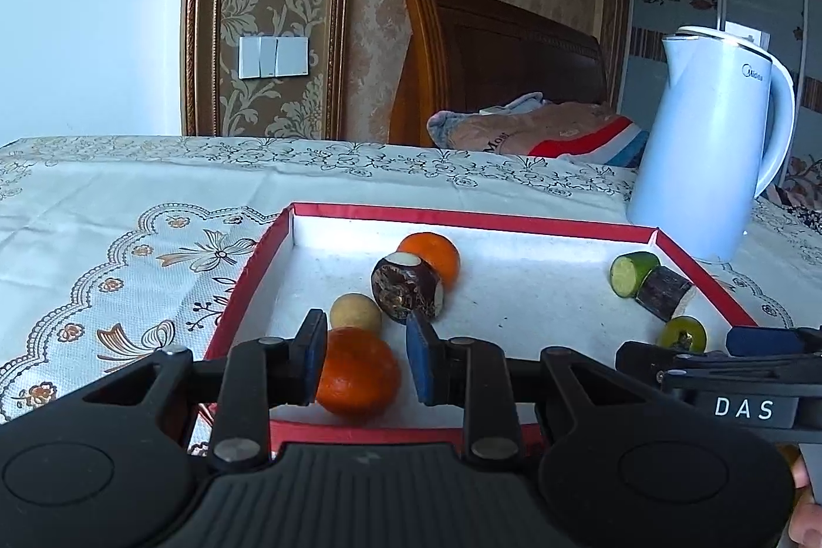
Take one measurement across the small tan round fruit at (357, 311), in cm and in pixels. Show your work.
Actual span ≈ 2.7 cm
Edge pixels: (330, 308), (381, 315)
Span in the image = sqrt((381 - 330)^2 + (315 - 308)^2) = 51 px
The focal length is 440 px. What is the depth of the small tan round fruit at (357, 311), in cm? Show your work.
Distance from the camera = focal length * actual span / span in the image = 440 * 2.7 / 51 = 23.3 cm
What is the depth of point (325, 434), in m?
0.15
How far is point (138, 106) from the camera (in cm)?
77.2
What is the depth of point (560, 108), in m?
1.53
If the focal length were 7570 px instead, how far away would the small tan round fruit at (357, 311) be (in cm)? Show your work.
Distance from the camera = focal length * actual span / span in the image = 7570 * 2.7 / 51 = 400.8 cm
